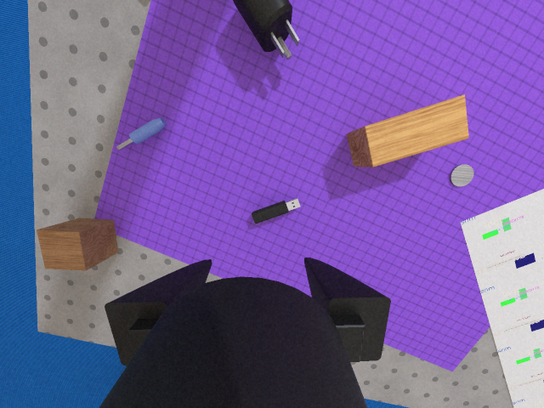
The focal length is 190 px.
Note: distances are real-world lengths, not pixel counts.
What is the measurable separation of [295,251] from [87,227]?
0.19 m

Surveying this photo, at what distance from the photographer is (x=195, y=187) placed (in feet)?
0.60

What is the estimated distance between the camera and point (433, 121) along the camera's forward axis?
0.14 meters

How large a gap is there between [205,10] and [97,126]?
13.7 centimetres

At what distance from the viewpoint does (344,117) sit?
169 millimetres

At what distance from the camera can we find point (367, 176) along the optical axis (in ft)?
0.59

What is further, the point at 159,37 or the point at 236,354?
the point at 159,37

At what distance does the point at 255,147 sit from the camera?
0.577ft

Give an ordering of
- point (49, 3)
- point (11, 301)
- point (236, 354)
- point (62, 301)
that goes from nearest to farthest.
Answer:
point (236, 354) → point (49, 3) → point (62, 301) → point (11, 301)

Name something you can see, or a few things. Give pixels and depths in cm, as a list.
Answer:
- plug [274, 210]: 17.5 cm
- cube [77, 243]: 16.0 cm
- coin [461, 175]: 17.6 cm
- block [410, 133]: 13.7 cm
- charger [269, 23]: 12.6 cm

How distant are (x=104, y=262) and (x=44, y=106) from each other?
0.15 metres

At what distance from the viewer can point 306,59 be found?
0.525 ft

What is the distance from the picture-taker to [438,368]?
0.22m

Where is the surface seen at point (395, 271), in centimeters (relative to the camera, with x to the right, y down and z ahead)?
(12.9, 7.0, 19.9)

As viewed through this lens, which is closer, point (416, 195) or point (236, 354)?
point (236, 354)

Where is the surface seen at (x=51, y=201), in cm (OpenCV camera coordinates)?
(-22.0, -0.2, 19.1)

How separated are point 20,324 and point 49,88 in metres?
2.19

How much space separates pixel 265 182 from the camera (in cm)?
18.2
